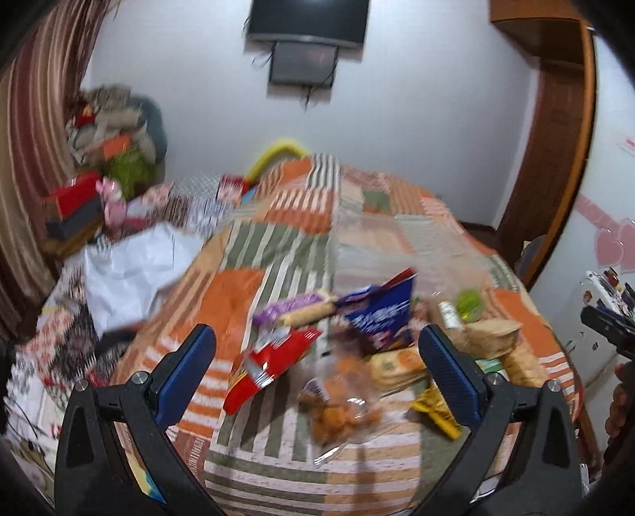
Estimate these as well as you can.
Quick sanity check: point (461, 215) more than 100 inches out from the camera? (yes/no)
no
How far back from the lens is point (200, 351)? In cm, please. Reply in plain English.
The camera is separated from point (200, 351) by 8.8 centimetres.
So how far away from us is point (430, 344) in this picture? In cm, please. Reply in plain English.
From where the picture was taken, point (430, 344) is about 9.7 centimetres away.
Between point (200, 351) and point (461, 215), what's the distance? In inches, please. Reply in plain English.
Point (461, 215) lies at a distance from point (200, 351) of about 95.2 inches.
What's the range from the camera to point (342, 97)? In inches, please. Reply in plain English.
Seen from the camera, point (342, 97) lies at a depth of 53.2 inches.
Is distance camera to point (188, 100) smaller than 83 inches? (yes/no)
yes
